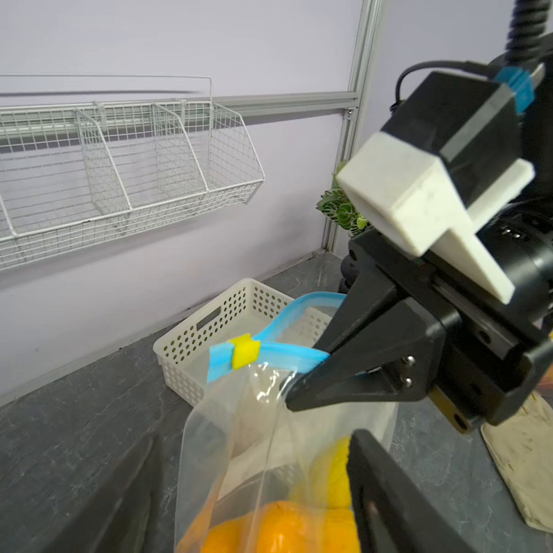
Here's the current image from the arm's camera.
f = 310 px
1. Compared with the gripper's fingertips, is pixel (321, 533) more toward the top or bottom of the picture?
bottom
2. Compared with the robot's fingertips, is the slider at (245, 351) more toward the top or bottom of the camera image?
top
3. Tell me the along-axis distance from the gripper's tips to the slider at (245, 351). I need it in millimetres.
roughly 45 mm
